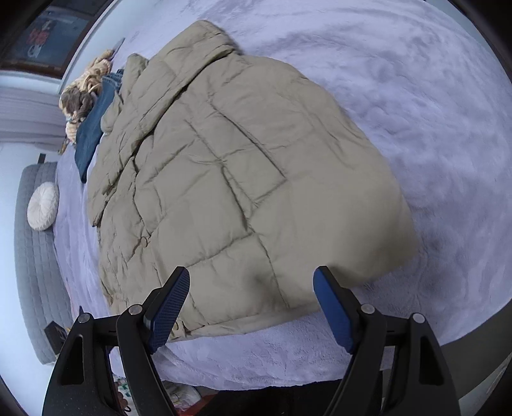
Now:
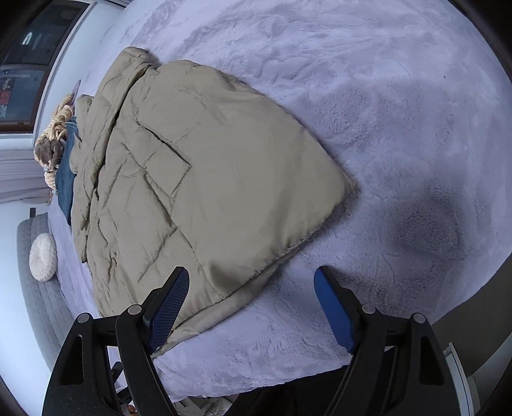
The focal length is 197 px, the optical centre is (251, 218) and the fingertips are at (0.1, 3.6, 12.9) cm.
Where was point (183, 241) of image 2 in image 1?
[260, 249]
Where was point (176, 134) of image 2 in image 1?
[271, 140]
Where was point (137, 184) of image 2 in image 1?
[210, 175]
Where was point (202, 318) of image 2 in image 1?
[255, 321]
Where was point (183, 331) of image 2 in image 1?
[219, 329]
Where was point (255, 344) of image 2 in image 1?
[298, 349]
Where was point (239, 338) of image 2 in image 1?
[283, 342]
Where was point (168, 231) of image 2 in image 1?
[241, 234]
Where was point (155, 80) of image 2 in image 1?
[245, 70]
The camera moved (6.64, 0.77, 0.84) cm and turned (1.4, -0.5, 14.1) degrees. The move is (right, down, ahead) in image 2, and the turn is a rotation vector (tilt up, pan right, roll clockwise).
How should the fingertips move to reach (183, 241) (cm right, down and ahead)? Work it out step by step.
Same point in image 1: (260, 249)
Lens distortion: small
Corrected for the turn = (260, 249) rotated by (-1.4, 0.5, -14.1) degrees = (270, 251)
Shift in x = 270 − 183 = 87 px
Pixels from centre = 270 − 251 = 19 px
Depth = (focal length × move right − pixels from centre × move ahead) / shift = (197 × 6.64 − 19 × 0.84) / 87 = (1308.08 − 15.96) / 87 = 1292.12 / 87 = 14.9 cm
Right of the camera ≈ -5.3 cm
Down from the camera ≈ 1.8 cm
From the fingertips = (right, down, depth) − fingertips = (-5.3, 1.8, 14.9) − (0.1, 3.6, 12.9) = (-5.4, -1.8, 2.0) cm
Is that point where the fingertips would close? no
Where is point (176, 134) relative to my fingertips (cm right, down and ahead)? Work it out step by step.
Same point in image 1: (271, 140)
Lens distortion: too large to triangulate
Estimated depth ≈ 14.2 cm
Right of the camera ≈ -6.2 cm
Down from the camera ≈ -6.8 cm
From the fingertips = (right, down, depth) − fingertips = (-6.2, -6.8, 14.2) − (0.1, 3.6, 12.9) = (-6.3, -10.4, 1.3) cm
Is that point where the fingertips would close? no
